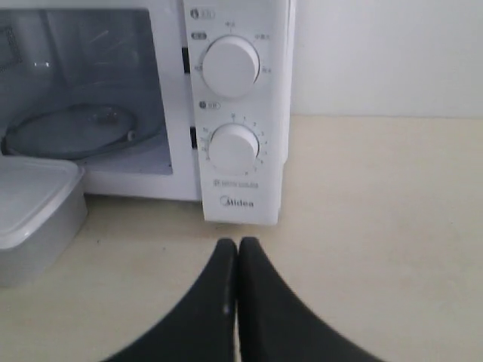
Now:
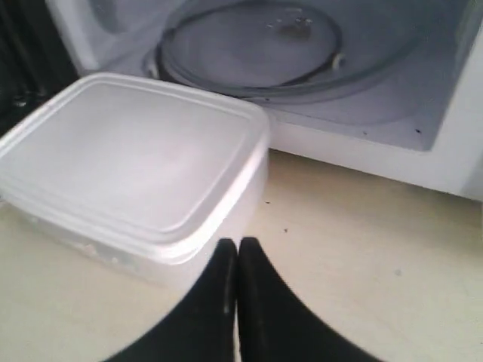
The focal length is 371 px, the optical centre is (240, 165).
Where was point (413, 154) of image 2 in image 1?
[167, 177]
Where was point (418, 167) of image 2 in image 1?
[173, 185]
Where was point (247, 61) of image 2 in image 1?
[71, 140]
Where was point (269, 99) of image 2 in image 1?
[87, 161]
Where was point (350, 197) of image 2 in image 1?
[142, 214]
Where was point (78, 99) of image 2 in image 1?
out of view
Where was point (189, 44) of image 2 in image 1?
[28, 134]
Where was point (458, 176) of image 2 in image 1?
[192, 186]
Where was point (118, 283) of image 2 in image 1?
out of view
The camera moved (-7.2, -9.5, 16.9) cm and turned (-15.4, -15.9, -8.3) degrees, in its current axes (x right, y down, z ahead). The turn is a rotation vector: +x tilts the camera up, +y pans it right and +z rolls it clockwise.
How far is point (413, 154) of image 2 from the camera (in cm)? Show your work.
Same point in image 1: (167, 177)
Lens distortion: small
Without the rotation = (167, 177) rotated by (15.4, 15.9, 8.3) degrees = (277, 73)
Parallax in x = 277 - 413 = -136 px
Pixels from centre = 277 - 240 = 37 px
Depth = (focal length · move right - pixels from centre · move ahead) / parallax = (371 · (-7.2) - 37 · 16.9) / (-136) = (-2671.2 - 625.3) / (-136) = -3296.5 / (-136) = 24.2 cm
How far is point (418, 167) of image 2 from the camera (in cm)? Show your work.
Same point in image 1: (173, 185)
Lens distortion: small
Without the rotation = (173, 185) rotated by (15.4, 15.9, 8.3) degrees = (282, 82)
Parallax in x = 282 - 418 = -136 px
Pixels from centre = 282 - 240 = 42 px
Depth = (focal length · move right - pixels from centre · move ahead) / parallax = (371 · (-7.2) - 42 · 16.9) / (-136) = (-2671.2 - 709.8) / (-136) = -3381 / (-136) = 24.9 cm
